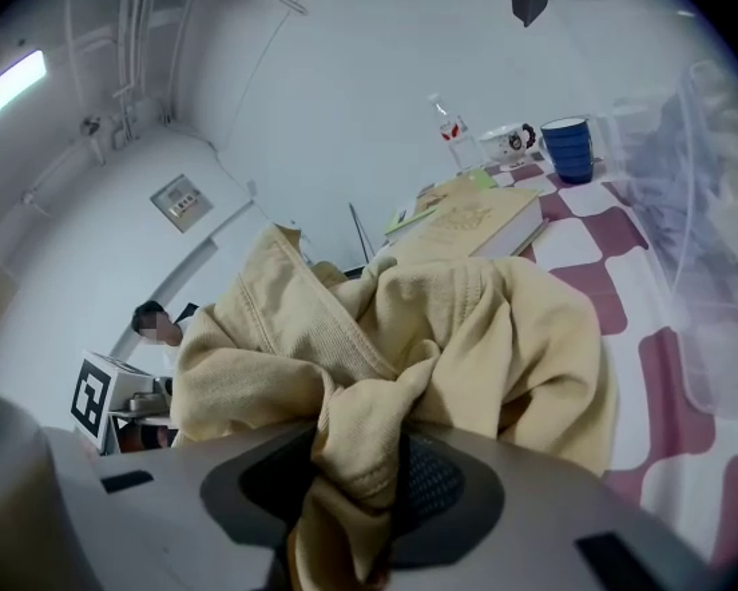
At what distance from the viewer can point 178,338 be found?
0.831m

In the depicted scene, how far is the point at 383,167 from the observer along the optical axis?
53.70 inches

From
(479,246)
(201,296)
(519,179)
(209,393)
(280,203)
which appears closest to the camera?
(209,393)

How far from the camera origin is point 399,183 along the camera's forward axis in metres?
1.415

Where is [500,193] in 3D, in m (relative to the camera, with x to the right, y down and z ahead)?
(0.178, -0.141, 0.241)

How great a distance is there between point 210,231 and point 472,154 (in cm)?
232.4

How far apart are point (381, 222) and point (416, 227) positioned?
1519 millimetres

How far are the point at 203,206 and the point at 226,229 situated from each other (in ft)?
1.153

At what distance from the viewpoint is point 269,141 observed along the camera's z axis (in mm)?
1468

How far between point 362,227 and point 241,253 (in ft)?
4.495

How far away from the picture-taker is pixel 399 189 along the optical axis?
1447 millimetres

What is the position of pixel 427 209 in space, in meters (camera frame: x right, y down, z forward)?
(0.118, -0.176, 0.395)

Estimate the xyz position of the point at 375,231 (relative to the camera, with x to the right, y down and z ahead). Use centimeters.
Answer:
(5.9, -58.7, 184.7)

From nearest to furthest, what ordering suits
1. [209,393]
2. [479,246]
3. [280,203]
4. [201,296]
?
[209,393] → [479,246] → [201,296] → [280,203]

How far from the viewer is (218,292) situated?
1.812 m

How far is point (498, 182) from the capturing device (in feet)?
1.219

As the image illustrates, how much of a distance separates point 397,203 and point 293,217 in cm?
118.0

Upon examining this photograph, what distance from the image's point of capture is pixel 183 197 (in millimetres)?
1528

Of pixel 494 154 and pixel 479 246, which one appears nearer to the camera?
pixel 479 246

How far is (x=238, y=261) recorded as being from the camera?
197.9cm

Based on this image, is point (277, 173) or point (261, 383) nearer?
point (261, 383)

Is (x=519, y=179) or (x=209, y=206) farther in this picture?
(x=209, y=206)

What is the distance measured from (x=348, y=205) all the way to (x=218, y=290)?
62.13 inches
